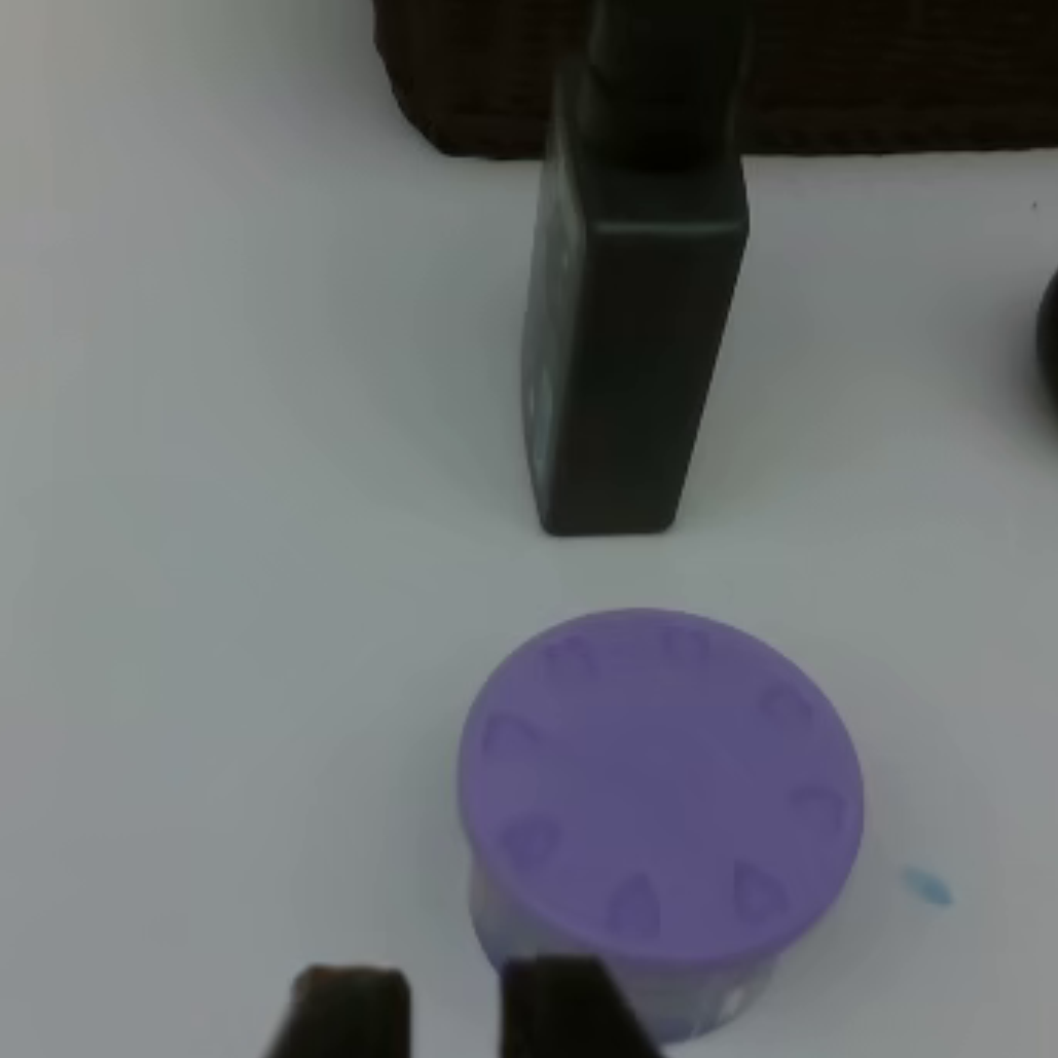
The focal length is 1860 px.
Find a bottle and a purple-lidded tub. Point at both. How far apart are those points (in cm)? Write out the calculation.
Bottle: pixel (646, 220), depth ~ 36.8 cm
Purple-lidded tub: pixel (658, 775), depth ~ 35.1 cm
Difference across the image ~ 10.7 cm
Depth difference = 36.8 - 35.1 = 1.7 cm
Straight-line distance = sqrt(difference across the image**2 + depth difference**2) = sqrt(10.7**2 + 1.7**2) = 10.8 cm
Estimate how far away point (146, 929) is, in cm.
38.6
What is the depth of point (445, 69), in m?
0.488
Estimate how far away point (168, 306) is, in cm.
49.0
